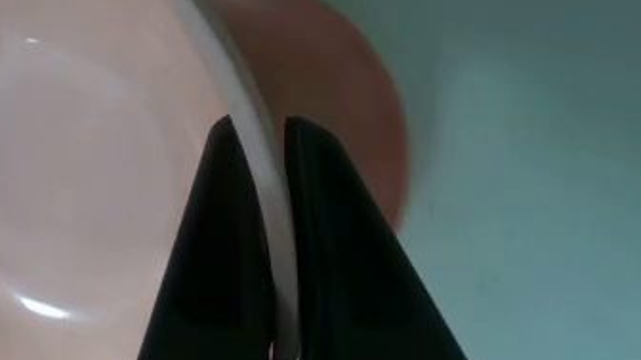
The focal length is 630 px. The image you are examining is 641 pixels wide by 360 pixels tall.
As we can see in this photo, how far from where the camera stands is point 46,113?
0.507ft

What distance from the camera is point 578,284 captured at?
0.225m

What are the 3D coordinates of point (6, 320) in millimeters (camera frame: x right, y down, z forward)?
(-89, 41, 168)

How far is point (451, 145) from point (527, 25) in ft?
0.215

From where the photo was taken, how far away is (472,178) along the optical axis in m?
0.244

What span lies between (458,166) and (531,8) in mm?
81

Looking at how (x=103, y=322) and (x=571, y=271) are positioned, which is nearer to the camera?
(x=103, y=322)

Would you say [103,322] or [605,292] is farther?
[605,292]

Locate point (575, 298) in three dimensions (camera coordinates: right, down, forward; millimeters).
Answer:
(82, 39, 223)

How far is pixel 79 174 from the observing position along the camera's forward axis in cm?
15.8

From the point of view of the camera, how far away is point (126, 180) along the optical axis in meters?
0.157

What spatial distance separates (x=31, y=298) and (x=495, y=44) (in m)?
0.204

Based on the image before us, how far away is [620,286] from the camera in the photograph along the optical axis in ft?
0.735

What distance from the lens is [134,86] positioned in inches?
5.85

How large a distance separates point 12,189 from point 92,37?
0.051 meters

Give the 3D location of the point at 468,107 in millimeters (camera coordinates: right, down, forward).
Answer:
(57, -29, 258)

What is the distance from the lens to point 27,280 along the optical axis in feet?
0.550

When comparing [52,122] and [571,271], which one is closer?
[52,122]

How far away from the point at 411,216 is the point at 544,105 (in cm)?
7.0

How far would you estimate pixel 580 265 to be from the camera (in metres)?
0.227
